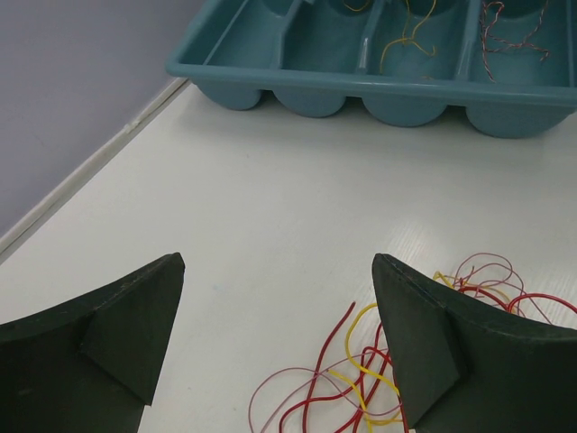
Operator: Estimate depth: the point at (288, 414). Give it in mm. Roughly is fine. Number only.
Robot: 313
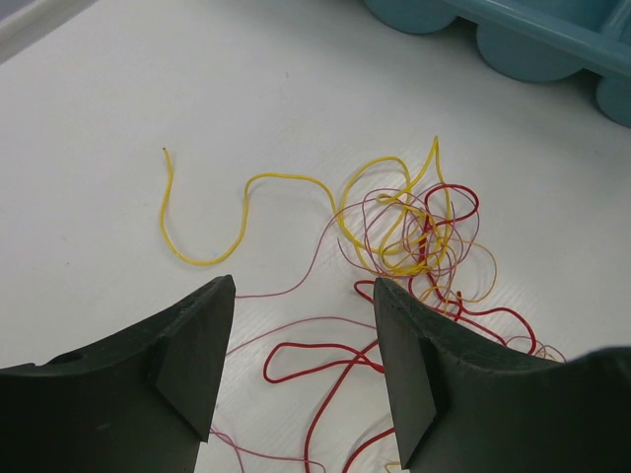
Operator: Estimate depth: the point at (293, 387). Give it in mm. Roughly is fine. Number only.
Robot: 312
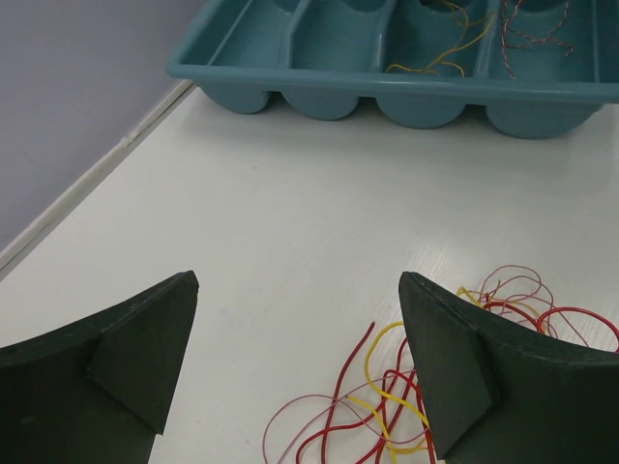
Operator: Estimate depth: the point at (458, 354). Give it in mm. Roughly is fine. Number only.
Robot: 91
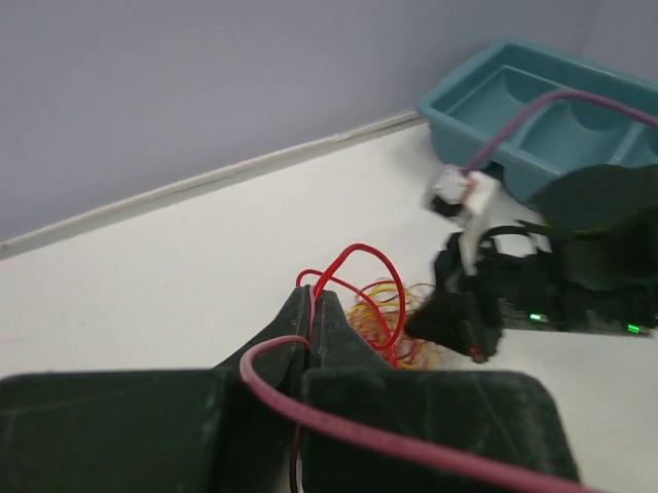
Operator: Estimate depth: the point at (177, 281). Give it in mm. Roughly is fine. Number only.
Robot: 485
